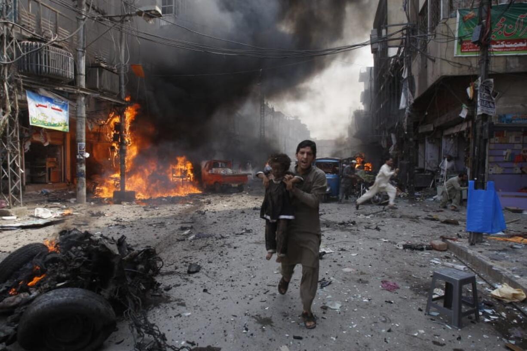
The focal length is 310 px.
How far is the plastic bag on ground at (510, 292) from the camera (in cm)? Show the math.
Opposite edges: (494, 289), (524, 300)
Physical size ≈ 35.4 cm
Size in pixels = √((524 − 494)² + (300 − 289)²) = 32 px
Distance from the camera = focal length × physical size ÷ size in pixels = 310 × 35.4 ÷ 32 = 342.9 cm
